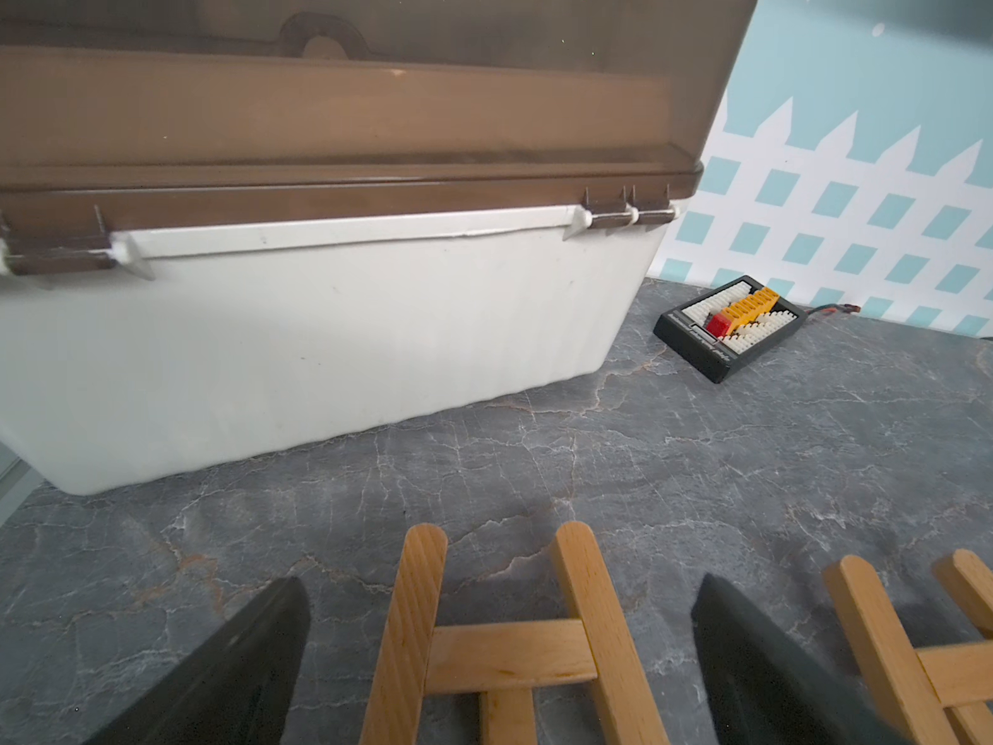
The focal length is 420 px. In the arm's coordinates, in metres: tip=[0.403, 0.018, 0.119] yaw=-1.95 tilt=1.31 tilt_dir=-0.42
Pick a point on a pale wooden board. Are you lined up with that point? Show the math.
Pale wooden board: pixel (497, 655)
Where the gripper would land if lowered straight down: (460, 697)
Gap right in the image ≈ 0.013 m
Gap up in the image ≈ 0.011 m
Image right, in the arm's axes = (cos(yaw), sin(yaw)) = (cos(-1.95), sin(-1.95)) = (-0.370, -0.929)
Image up, in the arm's axes = (-sin(yaw), cos(yaw)) = (0.929, -0.370)
Move = gap right * image right + gap up * image up = 0.013 * (-0.370, -0.929) + 0.011 * (0.929, -0.370) = (0.005, -0.016) m
New position = tip + move = (0.403, 0.018) + (0.005, -0.016) = (0.408, 0.002) m
Length of the move = sqrt(0.005^2 + (-0.016)^2) = 0.017 m
Lined up (within 0.02 m)? 0.017 < 0.02, so yes
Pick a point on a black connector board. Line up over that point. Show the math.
Black connector board: pixel (712, 353)
Where the gripper would land if lowered straight down: (460, 697)
Gap right in the image ≈ 0.180 m
Gap up in the image ≈ 0.208 m
Image right, in the arm's axes = (cos(yaw), sin(yaw)) = (cos(-1.95), sin(-1.95)) = (-0.370, -0.929)
Image up, in the arm's axes = (-sin(yaw), cos(yaw)) = (0.929, -0.370)
Move = gap right * image right + gap up * image up = 0.180 * (-0.370, -0.929) + 0.208 * (0.929, -0.370) = (0.127, -0.244) m
New position = tip + move = (0.403, 0.018) + (0.127, -0.244) = (0.530, -0.226) m
Length of the move = sqrt(0.127^2 + (-0.244)^2) = 0.275 m
Lined up before moving (within 0.02 m)? 0.275 >= 0.02, so no
